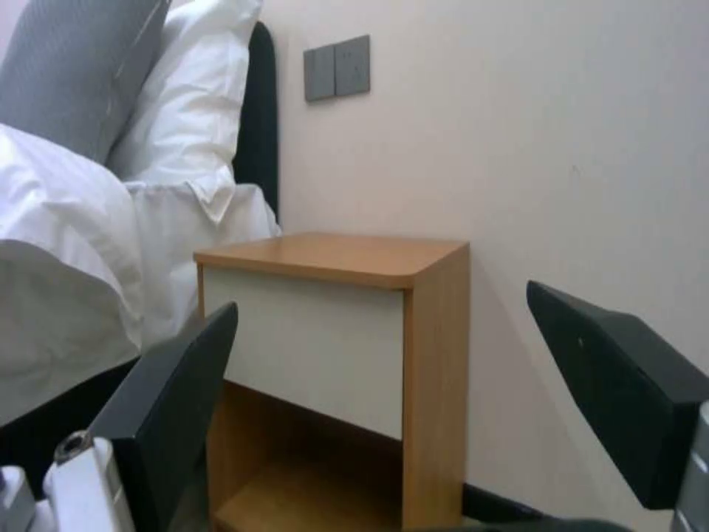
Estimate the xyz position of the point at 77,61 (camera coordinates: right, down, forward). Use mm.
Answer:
(-491, -273, 624)

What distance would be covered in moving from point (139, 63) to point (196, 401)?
2.651ft

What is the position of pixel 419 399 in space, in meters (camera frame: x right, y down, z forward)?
(0.083, 0.128, 0.469)

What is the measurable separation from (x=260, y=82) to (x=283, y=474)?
681 millimetres

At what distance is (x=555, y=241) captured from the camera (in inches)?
25.21

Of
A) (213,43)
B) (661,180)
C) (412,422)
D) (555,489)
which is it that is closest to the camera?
(412,422)

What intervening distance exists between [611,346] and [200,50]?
881 millimetres

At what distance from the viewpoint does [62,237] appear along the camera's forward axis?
1.206 feet

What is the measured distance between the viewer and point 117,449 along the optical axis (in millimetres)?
73

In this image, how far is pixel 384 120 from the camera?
0.78 m

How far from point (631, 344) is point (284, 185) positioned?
0.89 meters

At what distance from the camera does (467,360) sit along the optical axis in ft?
2.40

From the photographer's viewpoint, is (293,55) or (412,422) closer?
(412,422)

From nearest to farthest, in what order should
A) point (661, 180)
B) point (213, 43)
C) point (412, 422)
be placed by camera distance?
point (412, 422)
point (661, 180)
point (213, 43)

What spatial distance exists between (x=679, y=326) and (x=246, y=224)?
2.693 ft

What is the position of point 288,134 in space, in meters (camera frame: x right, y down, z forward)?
(-0.169, -0.253, 0.902)

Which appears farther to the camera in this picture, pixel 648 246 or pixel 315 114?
pixel 315 114

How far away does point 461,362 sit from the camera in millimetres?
679

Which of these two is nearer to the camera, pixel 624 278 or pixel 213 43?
pixel 624 278

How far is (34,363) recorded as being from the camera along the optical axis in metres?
0.44

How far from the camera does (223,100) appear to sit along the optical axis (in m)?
0.79

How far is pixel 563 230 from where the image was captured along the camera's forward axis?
0.63 m

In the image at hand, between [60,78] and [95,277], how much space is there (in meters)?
0.40
